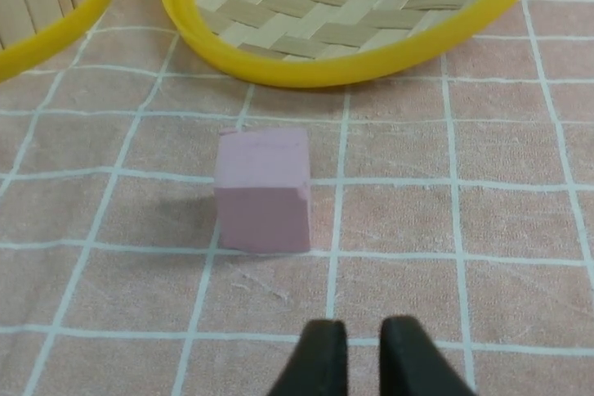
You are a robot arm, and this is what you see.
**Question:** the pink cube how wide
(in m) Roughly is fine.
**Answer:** 0.03 meters

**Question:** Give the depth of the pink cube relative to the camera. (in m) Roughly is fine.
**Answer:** 0.27 meters

